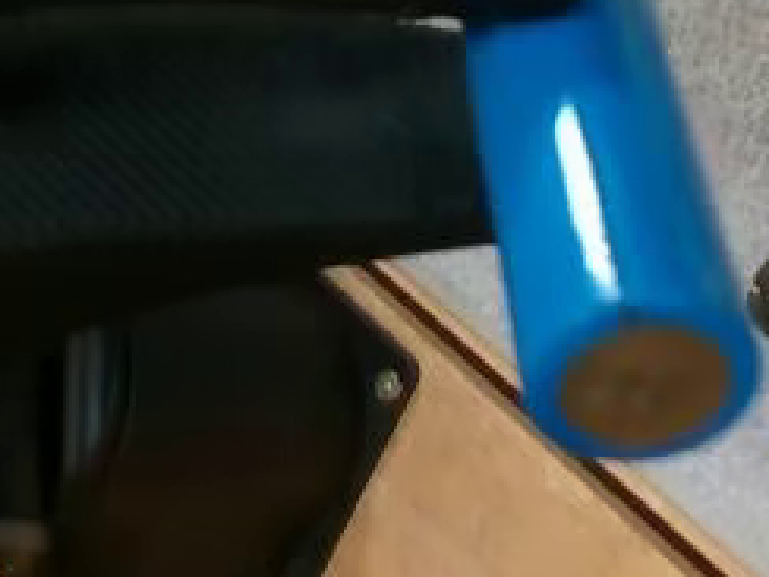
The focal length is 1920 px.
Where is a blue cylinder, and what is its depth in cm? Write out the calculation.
Pixel: (619, 279)
Endpoints: (489, 194), (689, 139)
Apparent span = √((689 − 489)² + (194 − 139)²) = 207 px
Real span ≈ 1.7 cm
Depth = focal length × real span / apparent span = 1920 × 1.7 / 207 = 15.8 cm
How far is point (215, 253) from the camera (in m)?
0.177
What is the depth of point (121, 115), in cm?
17.6
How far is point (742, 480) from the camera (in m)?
0.446
